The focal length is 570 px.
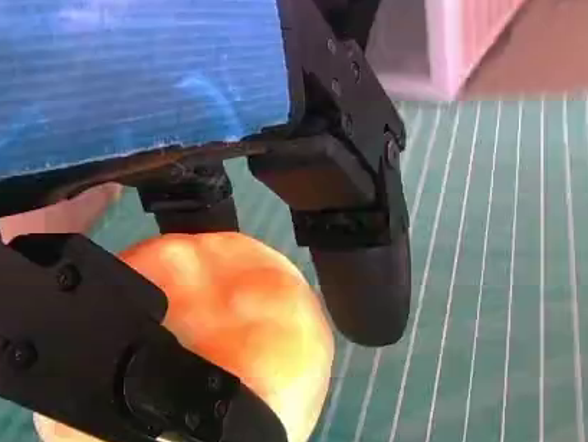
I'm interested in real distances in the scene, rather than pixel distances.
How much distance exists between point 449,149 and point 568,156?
0.050 meters

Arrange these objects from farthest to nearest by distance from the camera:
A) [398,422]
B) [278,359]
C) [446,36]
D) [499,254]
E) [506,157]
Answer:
[446,36]
[506,157]
[499,254]
[398,422]
[278,359]

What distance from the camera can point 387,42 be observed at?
1.712 metres

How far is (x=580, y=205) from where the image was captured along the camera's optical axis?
215mm

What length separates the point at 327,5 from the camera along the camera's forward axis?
120.1 centimetres

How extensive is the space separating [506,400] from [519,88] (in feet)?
5.192

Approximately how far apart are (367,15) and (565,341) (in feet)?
4.325

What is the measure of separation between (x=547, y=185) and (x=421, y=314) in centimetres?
8.4

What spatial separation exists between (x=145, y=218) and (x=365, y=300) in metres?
0.160

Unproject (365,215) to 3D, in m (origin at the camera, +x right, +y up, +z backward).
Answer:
(0.016, 0.001, -0.130)

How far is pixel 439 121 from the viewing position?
28.5 cm

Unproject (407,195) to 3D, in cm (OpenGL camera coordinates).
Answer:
(4.8, 1.1, -24.3)

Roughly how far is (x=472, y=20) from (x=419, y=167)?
5.230ft

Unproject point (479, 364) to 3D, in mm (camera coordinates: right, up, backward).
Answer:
(55, -43, -169)

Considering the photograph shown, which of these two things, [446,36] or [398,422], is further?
[446,36]

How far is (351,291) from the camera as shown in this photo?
0.458 ft

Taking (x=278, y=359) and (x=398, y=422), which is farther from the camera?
(x=398, y=422)

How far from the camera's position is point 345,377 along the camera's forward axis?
17.4 centimetres

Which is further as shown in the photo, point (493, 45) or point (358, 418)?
point (493, 45)

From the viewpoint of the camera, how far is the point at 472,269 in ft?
0.657

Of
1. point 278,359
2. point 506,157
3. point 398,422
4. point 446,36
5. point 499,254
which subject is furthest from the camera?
point 446,36

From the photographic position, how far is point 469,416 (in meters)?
0.156

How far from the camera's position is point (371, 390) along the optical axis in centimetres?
16.9
